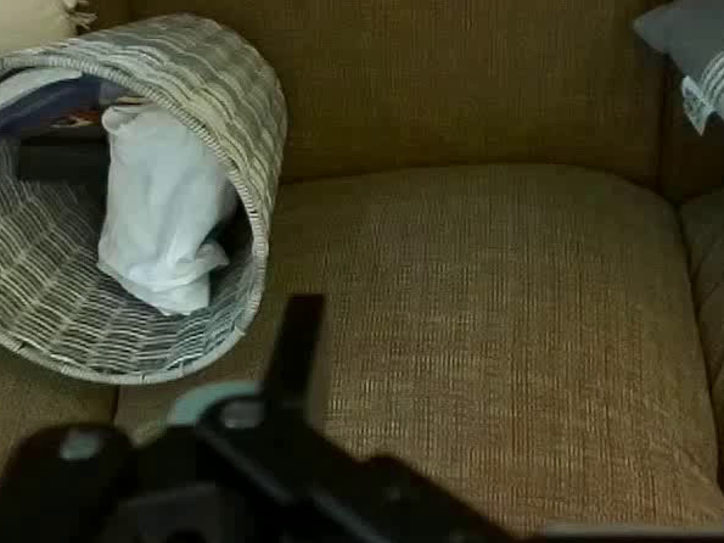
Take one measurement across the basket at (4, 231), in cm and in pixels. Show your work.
Actual size ≈ 28.4 cm
Edge pixels: (64, 41), (149, 382)
Size in pixels = √((149 − 64)² + (382 − 41)²) = 351 px
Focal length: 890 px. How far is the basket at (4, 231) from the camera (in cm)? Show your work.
Distance from the camera = focal length × actual size / size in pixels = 890 × 28.4 / 351 = 72.0 cm
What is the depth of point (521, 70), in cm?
87.0
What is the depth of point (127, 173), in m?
0.768
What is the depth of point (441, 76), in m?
0.879
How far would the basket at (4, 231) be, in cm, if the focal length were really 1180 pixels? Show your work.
Distance from the camera = focal length × actual size / size in pixels = 1180 × 28.4 / 351 = 95.5 cm
